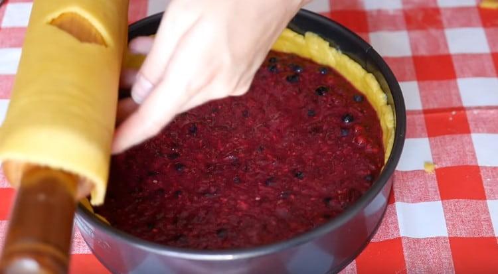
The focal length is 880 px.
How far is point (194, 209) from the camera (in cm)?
60.3
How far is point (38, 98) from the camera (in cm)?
51.3
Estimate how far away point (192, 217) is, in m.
0.60
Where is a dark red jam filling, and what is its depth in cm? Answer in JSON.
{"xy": [251, 163], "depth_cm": 62.3}
